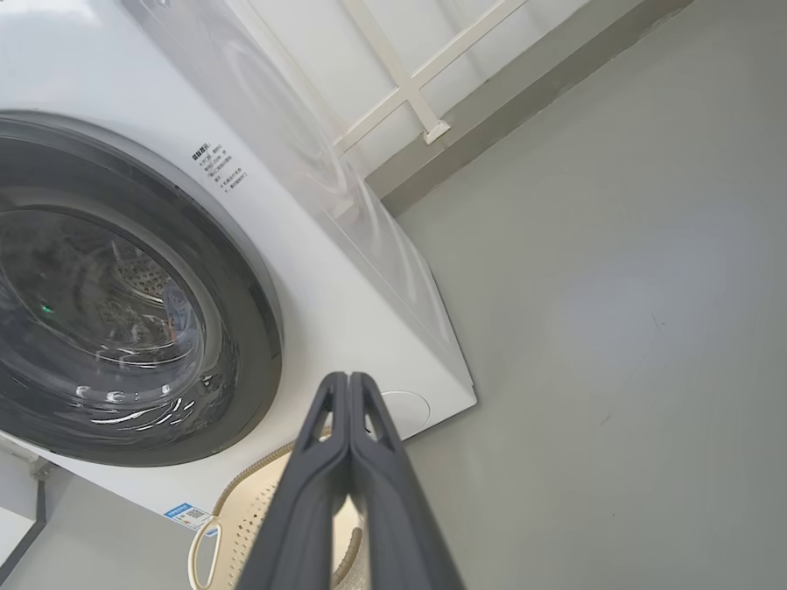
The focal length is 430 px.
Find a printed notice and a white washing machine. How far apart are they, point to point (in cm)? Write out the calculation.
Printed notice: pixel (213, 158), depth ≈ 39.0 cm
White washing machine: pixel (122, 121), depth ≈ 37.0 cm
Gap in the image plane ≈ 7.8 cm
Depth gap = 39.0 − 37.0 = 2.0 cm
Distance = √(gap in the image plane² + depth gap²) = √(7.8² + 2.0²) = 8.1 cm
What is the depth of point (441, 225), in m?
1.035
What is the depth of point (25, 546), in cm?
148.5
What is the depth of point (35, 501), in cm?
156.7
